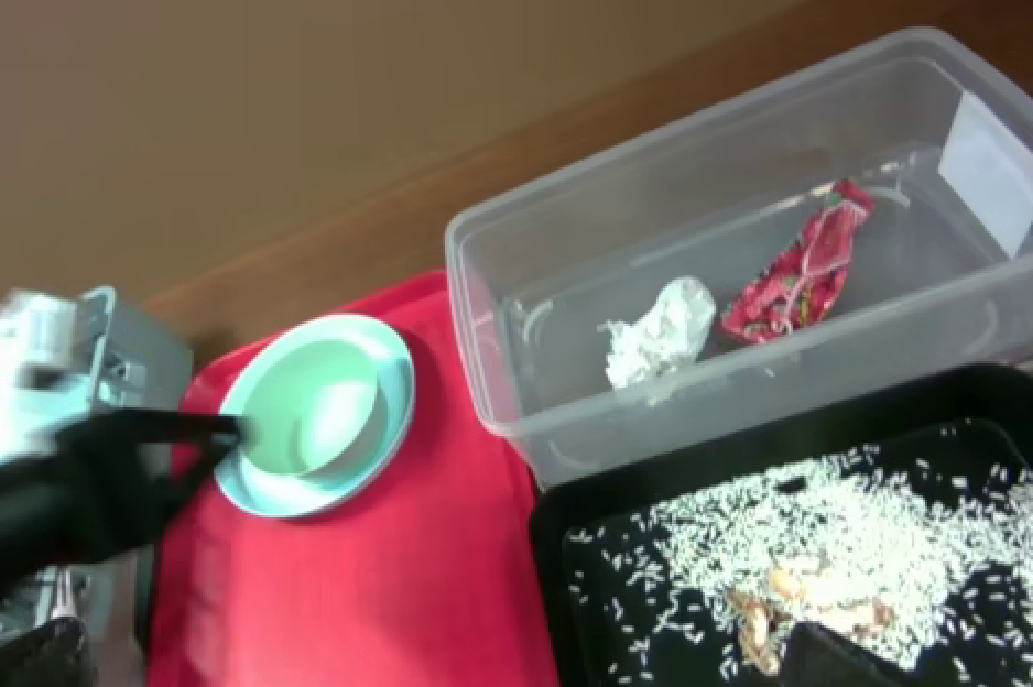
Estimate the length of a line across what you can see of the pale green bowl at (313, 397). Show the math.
Real span ≈ 10.7 cm
Edges: (311, 344), (311, 476)
Span in the image = 476 - 344 = 132 px
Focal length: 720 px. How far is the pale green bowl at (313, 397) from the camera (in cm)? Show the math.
Distance = focal length * real span / span in the image = 720 * 10.7 / 132 = 58.4 cm
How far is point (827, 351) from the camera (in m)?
0.355
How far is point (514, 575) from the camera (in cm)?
44.6
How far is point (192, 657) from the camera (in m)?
0.511
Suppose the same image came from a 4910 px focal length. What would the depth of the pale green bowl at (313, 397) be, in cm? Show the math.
Distance = focal length * real span / span in the image = 4910 * 10.7 / 132 = 398.0 cm
